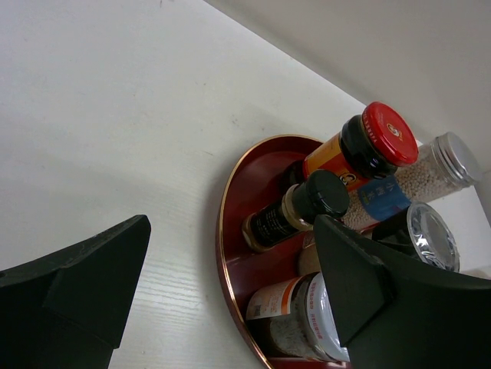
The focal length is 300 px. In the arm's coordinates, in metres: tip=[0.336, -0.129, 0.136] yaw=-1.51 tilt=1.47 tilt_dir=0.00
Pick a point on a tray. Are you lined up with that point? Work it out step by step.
Tray: at (246, 270)
Where the gripper would land if lowered straight down: (151, 280)
Error right in the picture ≈ 0.087 m
Error up in the picture ≈ 0.020 m
Picture right, in the arm's axes = (cos(yaw), sin(yaw)) = (cos(-1.51), sin(-1.51)) = (0.061, -0.998)
Picture up, in the arm's axes = (-sin(yaw), cos(yaw)) = (0.998, 0.061)
Move = error right * picture right + error up * picture up = 0.087 * (0.061, -0.998) + 0.020 * (0.998, 0.061) = (0.025, -0.086) m
Target = tip + move = (0.336, -0.129) + (0.025, -0.086) = (0.361, -0.215) m
Length of the move = sqrt(0.025^2 + (-0.086)^2) = 0.090 m
Lined up (within 0.02 m)? 0.090 >= 0.02, so no
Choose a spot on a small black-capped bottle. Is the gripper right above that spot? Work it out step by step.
Small black-capped bottle: at (288, 217)
Where the gripper would land if lowered straight down: (151, 280)
Error right in the picture ≈ 0.083 m
Error up in the picture ≈ 0.046 m
Picture right, in the arm's axes = (cos(yaw), sin(yaw)) = (cos(-1.51), sin(-1.51)) = (0.061, -0.998)
Picture up, in the arm's axes = (-sin(yaw), cos(yaw)) = (0.998, 0.061)
Move = error right * picture right + error up * picture up = 0.083 * (0.061, -0.998) + 0.046 * (0.998, 0.061) = (0.051, -0.080) m
Target = tip + move = (0.336, -0.129) + (0.051, -0.080) = (0.387, -0.209) m
Length of the move = sqrt(0.051^2 + (-0.080)^2) = 0.095 m
Lined up (within 0.02 m)? 0.095 >= 0.02, so no
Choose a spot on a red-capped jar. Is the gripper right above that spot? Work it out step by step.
Red-capped jar: at (374, 144)
Where the gripper would land if lowered straight down: (151, 280)
Error right in the picture ≈ 0.131 m
Error up in the picture ≈ 0.102 m
Picture right, in the arm's axes = (cos(yaw), sin(yaw)) = (cos(-1.51), sin(-1.51)) = (0.061, -0.998)
Picture up, in the arm's axes = (-sin(yaw), cos(yaw)) = (0.998, 0.061)
Move = error right * picture right + error up * picture up = 0.131 * (0.061, -0.998) + 0.102 * (0.998, 0.061) = (0.110, -0.125) m
Target = tip + move = (0.336, -0.129) + (0.110, -0.125) = (0.446, -0.254) m
Length of the move = sqrt(0.110^2 + (-0.125)^2) = 0.167 m
Lined up (within 0.02 m)? 0.167 >= 0.02, so no
